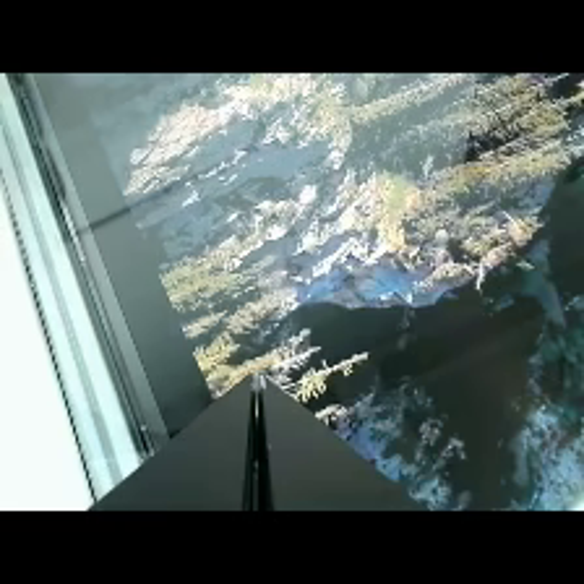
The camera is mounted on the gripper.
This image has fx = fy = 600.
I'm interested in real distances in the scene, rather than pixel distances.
- Euclidean the spot at 19,361–the spot at 29,290: 68 mm
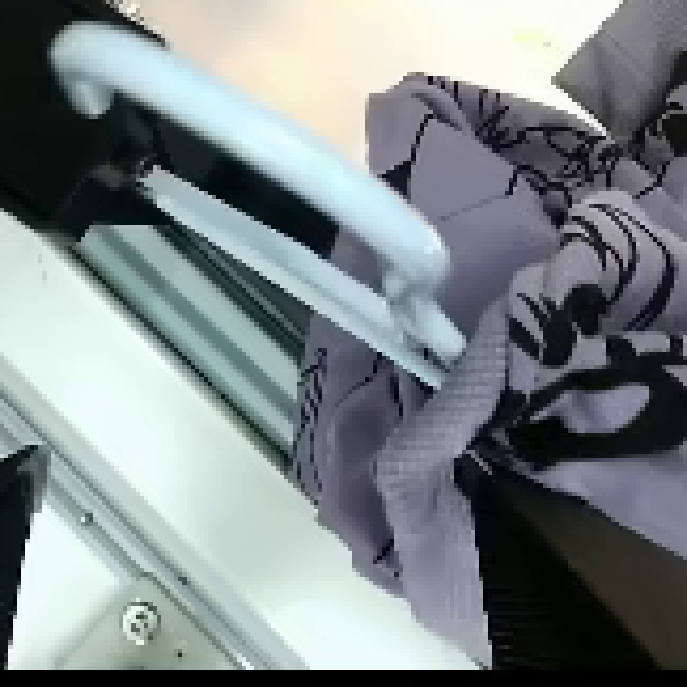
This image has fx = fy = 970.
- Euclidean the spot at 587,171–the spot at 290,375: 163 mm
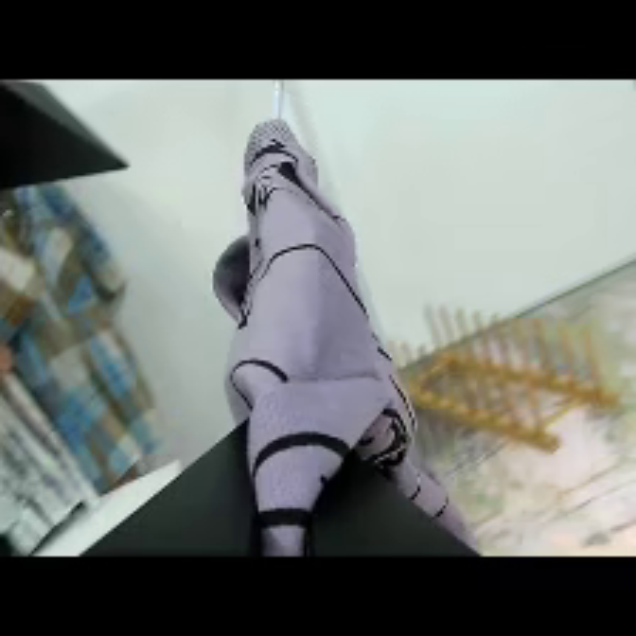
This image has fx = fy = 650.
- Euclidean the spot at 447,319–the spot at 393,211: 229 mm
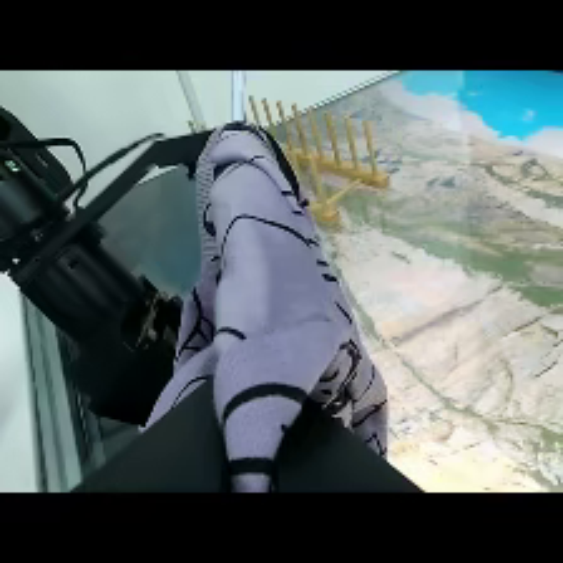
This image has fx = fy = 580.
- Euclidean the spot at 267,111–the spot at 428,295: 643 mm
